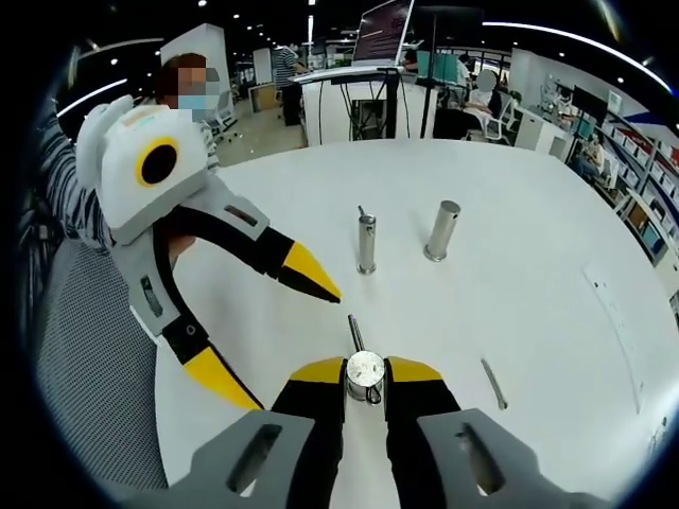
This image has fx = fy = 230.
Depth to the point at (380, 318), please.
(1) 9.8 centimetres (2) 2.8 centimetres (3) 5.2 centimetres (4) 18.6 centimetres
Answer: 4
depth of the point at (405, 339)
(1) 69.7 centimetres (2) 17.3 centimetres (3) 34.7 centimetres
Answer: 2
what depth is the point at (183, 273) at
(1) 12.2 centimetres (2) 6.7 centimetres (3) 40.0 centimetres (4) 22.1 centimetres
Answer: 4
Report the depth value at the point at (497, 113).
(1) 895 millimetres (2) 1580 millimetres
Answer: 2
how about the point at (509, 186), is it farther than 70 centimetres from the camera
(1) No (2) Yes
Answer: 1
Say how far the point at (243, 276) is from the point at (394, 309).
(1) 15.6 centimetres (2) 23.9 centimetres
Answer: 1
